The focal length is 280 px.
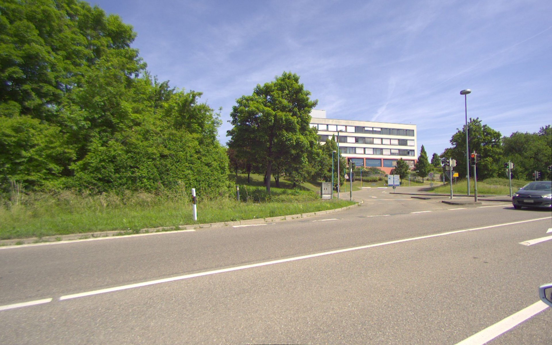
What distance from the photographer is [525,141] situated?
5458 centimetres

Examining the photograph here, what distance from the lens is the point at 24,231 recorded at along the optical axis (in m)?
6.52

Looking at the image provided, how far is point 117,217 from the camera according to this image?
806 cm

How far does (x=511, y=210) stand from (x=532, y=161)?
5577cm

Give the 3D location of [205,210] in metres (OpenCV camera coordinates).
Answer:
(-2.58, 1.23, 10.14)

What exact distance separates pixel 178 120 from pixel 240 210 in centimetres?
955

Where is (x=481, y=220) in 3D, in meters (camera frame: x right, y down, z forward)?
(6.98, 1.52, 9.71)

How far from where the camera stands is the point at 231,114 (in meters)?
22.7

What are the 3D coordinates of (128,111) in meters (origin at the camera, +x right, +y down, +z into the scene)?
(-8.23, -3.33, 15.57)

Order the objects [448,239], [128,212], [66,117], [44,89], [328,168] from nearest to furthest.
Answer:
[448,239] → [128,212] → [66,117] → [44,89] → [328,168]

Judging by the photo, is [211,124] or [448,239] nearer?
[448,239]

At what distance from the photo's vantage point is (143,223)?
792 cm

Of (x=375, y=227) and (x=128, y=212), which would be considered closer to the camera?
(x=375, y=227)

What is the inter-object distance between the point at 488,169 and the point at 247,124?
54.6 metres

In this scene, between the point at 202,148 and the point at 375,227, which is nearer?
the point at 375,227

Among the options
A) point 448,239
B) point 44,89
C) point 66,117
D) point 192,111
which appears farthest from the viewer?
point 192,111

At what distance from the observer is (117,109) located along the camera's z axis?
15289mm

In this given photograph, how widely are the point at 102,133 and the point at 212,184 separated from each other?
629cm

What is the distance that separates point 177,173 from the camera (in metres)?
15.3

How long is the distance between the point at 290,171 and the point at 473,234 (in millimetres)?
32919

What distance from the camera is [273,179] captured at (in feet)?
175

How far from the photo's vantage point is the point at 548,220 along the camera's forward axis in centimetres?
996

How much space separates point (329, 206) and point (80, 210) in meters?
10.0
